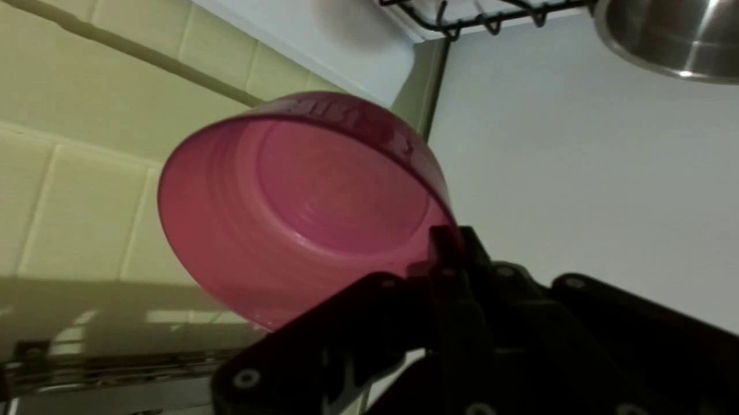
sensor-to-bowl seen at column 340, row 191 distance	19.9 cm.
farther-by the spot at pixel column 221, row 151 vs the spot at pixel column 480, row 338	8.7 cm.
the spot at pixel column 667, row 159 distance from lens	47.4 cm.
camera-to-spot at pixel column 118, row 148 distance	42.2 cm.
sensor-to-spot at pixel column 276, row 37 distance	49.4 cm.
sensor-to-spot at pixel column 455, row 121 distance	67.4 cm.
